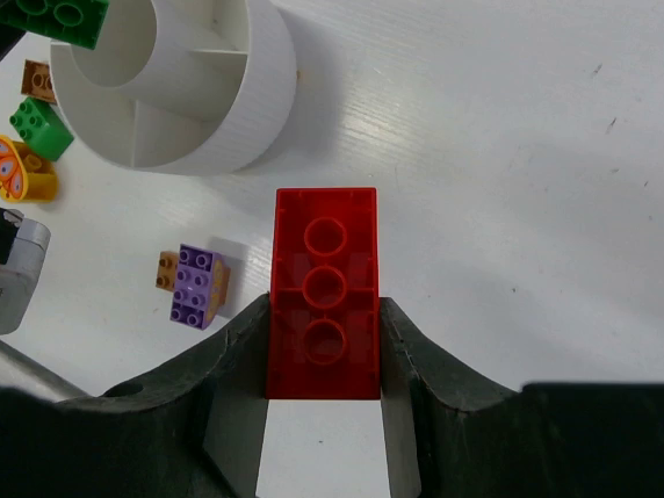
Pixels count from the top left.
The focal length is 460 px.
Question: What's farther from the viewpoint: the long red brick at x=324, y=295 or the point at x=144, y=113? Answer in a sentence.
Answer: Of the long red brick at x=324, y=295 and the point at x=144, y=113, the one with the larger depth is the point at x=144, y=113.

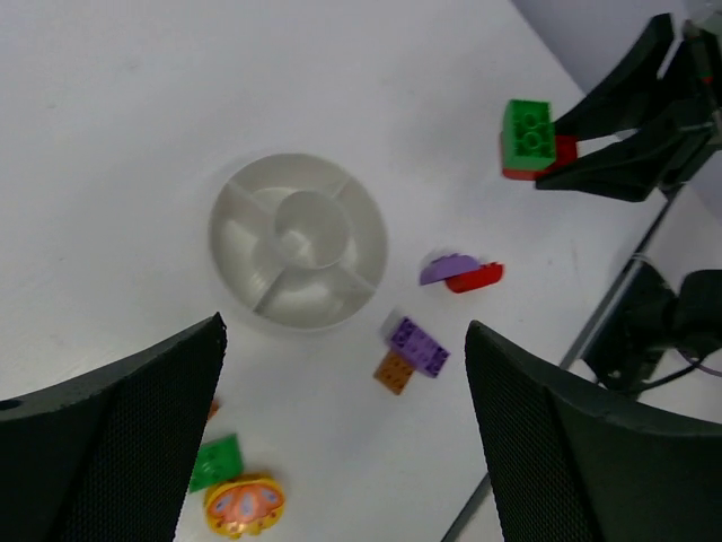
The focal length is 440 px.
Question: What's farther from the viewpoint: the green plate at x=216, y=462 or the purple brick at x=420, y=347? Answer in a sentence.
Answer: Of the green plate at x=216, y=462 and the purple brick at x=420, y=347, the one with the larger depth is the purple brick.

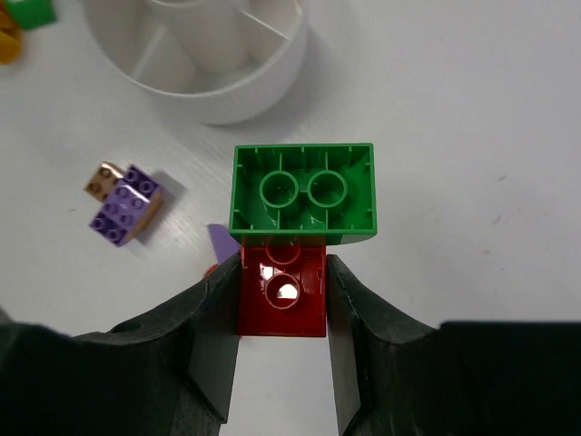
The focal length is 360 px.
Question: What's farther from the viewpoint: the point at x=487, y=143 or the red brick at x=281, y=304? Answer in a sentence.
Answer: Of the point at x=487, y=143 and the red brick at x=281, y=304, the one with the larger depth is the point at x=487, y=143.

